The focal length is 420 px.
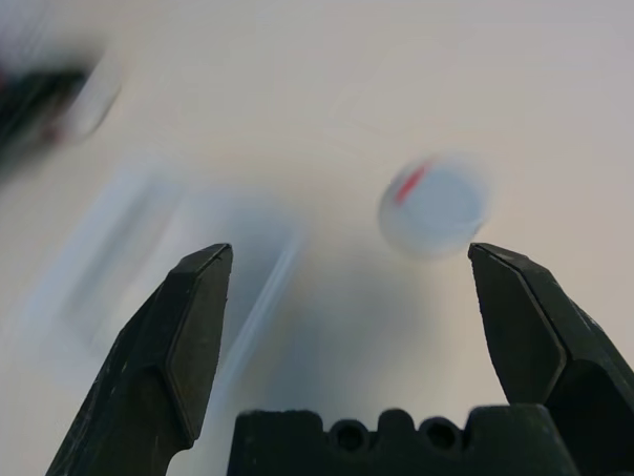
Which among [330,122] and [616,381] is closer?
[616,381]

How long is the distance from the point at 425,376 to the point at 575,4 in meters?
0.23

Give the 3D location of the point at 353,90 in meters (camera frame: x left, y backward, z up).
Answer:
(-0.022, -0.251, 0.090)

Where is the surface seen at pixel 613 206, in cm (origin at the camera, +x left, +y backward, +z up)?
(-13.1, -18.1, 1.4)

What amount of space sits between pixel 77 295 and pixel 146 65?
185mm

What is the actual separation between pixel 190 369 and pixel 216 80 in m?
0.25

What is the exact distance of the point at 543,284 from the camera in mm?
92

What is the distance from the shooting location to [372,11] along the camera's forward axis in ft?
0.91

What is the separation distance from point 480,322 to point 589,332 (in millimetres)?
101

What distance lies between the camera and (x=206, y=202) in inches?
9.53

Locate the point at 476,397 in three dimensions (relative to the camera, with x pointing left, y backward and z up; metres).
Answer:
(-0.063, -0.165, -0.064)

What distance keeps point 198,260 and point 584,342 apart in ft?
0.28

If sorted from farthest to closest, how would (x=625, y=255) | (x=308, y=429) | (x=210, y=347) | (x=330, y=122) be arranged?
(x=330, y=122), (x=625, y=255), (x=210, y=347), (x=308, y=429)

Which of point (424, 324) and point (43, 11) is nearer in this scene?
point (424, 324)

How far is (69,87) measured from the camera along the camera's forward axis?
0.32 metres

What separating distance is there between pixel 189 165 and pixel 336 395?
0.16 metres

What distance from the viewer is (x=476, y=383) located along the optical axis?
6.58 inches

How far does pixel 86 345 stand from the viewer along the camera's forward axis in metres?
0.22

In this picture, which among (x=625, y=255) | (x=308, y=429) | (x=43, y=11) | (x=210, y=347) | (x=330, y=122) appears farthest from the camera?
(x=43, y=11)

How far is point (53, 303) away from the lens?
23.7 cm

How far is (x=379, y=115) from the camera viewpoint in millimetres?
238

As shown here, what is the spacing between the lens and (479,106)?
0.729ft
